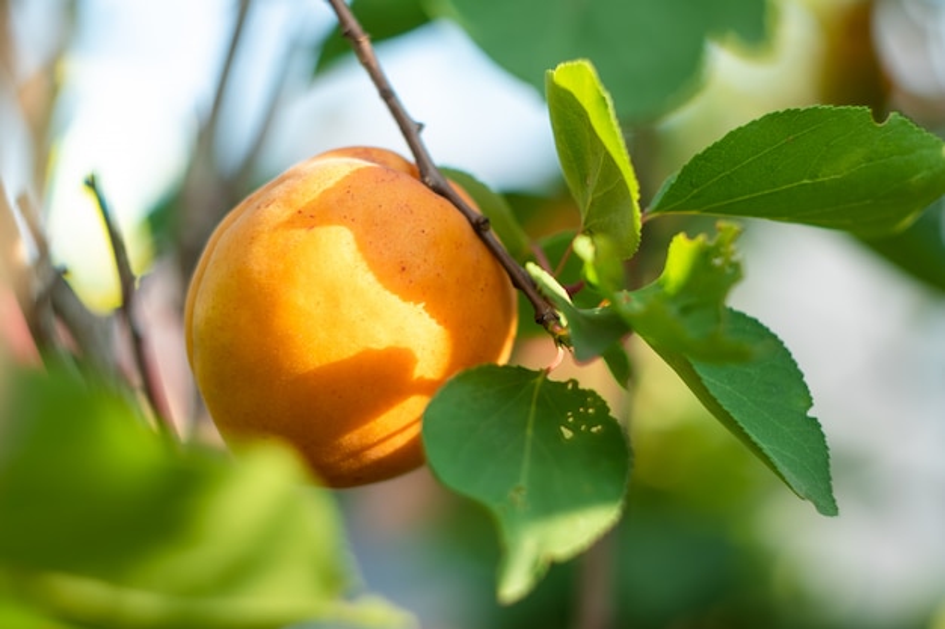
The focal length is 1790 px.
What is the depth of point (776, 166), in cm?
26.1
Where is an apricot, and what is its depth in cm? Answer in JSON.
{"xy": [341, 314], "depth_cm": 25.1}
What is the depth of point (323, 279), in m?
0.251
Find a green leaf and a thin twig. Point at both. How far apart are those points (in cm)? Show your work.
Green leaf: pixel (529, 465), depth ≈ 23.4 cm
Thin twig: pixel (127, 314), depth ≈ 29.7 cm
Offset in the image plane ≈ 6.8 cm
Depth offset = 29.7 - 23.4 = 6.3 cm
Distance = √(offset in the image plane² + depth offset²) = √(6.8² + 6.3²) = 9.3 cm
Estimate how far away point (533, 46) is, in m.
0.374
